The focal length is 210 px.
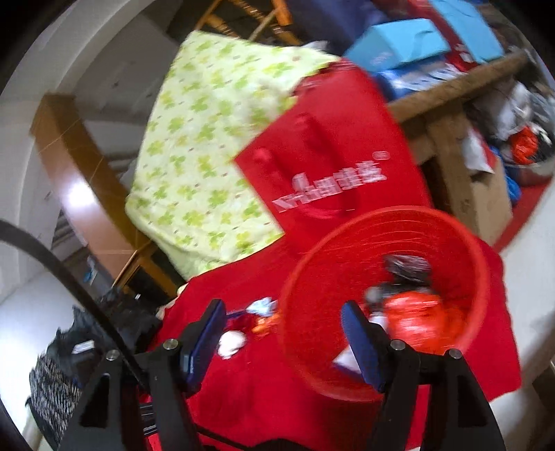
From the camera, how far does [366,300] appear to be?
0.29 m

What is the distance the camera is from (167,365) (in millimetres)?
61

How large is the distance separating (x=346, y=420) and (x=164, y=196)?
1.37 meters

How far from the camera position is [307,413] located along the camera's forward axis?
24.0 cm

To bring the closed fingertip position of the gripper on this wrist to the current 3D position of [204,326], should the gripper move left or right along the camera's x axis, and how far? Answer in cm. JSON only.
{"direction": "left", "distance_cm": 3.6}

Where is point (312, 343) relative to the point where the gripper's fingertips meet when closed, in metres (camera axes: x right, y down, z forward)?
(0.039, 0.088, 0.116)

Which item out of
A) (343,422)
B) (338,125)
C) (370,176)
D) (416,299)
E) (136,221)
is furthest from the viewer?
(136,221)

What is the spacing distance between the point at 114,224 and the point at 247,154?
115.7 cm

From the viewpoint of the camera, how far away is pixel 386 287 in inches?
10.83

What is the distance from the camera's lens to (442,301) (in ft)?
0.73

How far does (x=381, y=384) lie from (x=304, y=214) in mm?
405

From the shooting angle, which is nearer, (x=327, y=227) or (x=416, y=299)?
(x=416, y=299)

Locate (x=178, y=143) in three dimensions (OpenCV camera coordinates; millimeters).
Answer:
(-610, -600, 1063)

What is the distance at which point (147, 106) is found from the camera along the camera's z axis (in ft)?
8.14

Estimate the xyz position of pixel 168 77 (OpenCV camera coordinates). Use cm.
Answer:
(-72.4, -106.8, 90.2)

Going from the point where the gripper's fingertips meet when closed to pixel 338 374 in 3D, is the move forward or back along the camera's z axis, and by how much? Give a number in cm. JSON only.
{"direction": "forward", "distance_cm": 7.1}

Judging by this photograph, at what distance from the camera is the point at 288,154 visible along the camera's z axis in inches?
14.20

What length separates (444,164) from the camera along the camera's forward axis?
0.37 meters

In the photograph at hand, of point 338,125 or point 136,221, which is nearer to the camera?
point 338,125

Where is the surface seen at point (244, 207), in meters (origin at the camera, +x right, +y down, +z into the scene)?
(-0.198, -0.197, 1.135)

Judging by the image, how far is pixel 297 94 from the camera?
0.42 metres

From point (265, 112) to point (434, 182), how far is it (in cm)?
60.8

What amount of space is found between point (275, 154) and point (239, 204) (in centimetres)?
80.2

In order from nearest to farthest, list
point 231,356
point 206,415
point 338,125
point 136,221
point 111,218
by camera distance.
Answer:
point 338,125 < point 206,415 < point 231,356 < point 111,218 < point 136,221

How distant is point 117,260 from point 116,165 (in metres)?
3.18

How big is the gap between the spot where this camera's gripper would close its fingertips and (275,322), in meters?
0.34

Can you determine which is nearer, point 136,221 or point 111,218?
point 111,218
